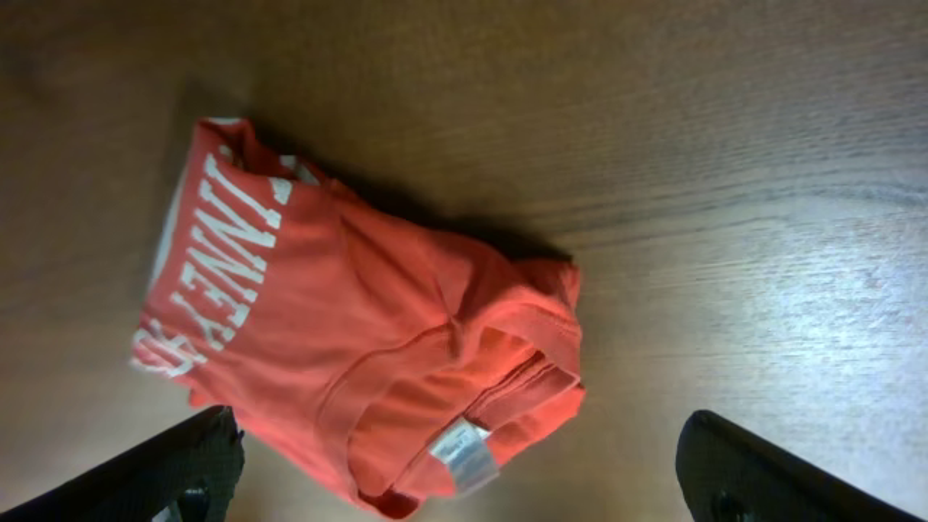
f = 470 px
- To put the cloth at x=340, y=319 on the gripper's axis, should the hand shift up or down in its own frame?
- Down.
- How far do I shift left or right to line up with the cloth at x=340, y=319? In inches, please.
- Left 2.4in.
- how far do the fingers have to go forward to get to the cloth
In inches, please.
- Around 5.2in.
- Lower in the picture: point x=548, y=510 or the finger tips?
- Point x=548, y=510.
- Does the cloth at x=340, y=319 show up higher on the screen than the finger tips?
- Yes.
